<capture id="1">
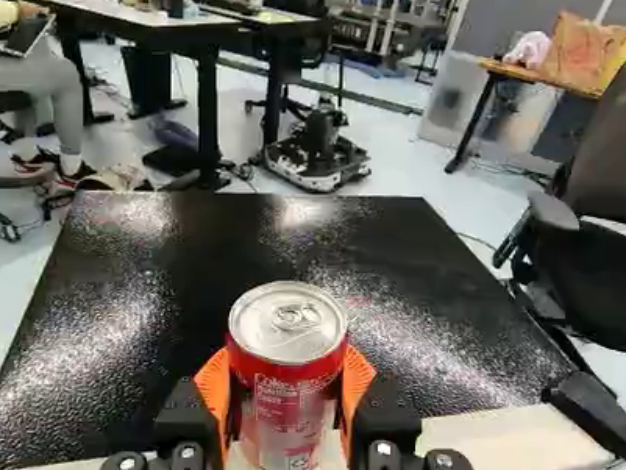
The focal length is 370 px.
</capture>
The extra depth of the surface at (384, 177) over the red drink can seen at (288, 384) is 9 ft.
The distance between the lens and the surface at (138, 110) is 10 ft.
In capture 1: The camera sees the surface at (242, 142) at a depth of 9 ft.
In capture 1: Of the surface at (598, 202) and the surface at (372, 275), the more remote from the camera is the surface at (598, 202).
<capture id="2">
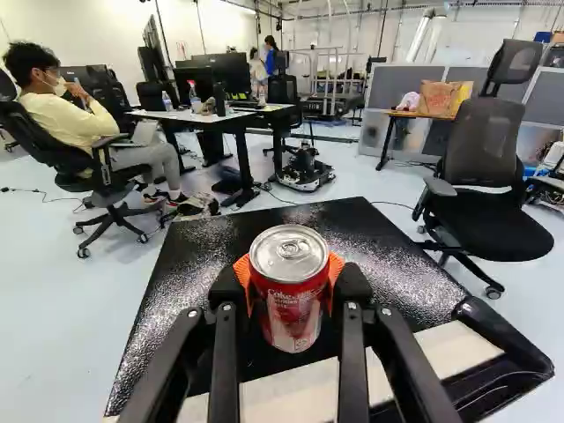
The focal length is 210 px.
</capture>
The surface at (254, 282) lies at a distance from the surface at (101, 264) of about 6 ft.
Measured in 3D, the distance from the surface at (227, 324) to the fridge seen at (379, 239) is 1 ft.
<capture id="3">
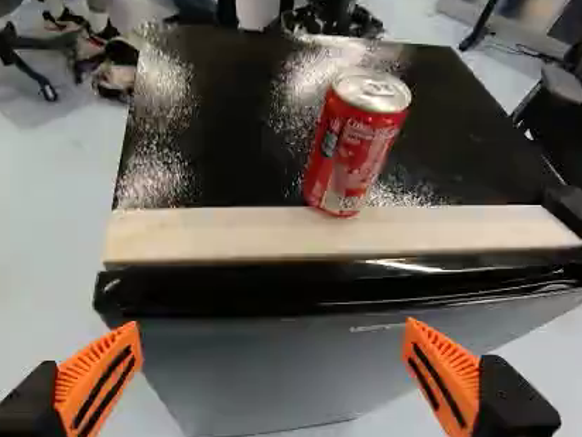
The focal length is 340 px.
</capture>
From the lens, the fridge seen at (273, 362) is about 1 ft away.
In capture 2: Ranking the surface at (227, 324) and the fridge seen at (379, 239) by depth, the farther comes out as the fridge seen at (379, 239).
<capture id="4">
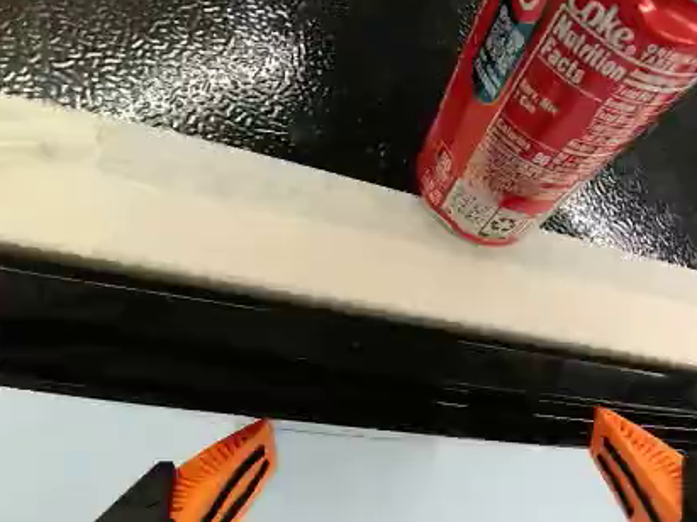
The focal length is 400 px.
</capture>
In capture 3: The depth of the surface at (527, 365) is 4 ft.
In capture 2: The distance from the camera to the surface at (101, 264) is 5 ft.
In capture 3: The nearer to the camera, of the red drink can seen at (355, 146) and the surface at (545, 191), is the red drink can seen at (355, 146).
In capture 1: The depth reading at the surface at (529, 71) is 9 ft.
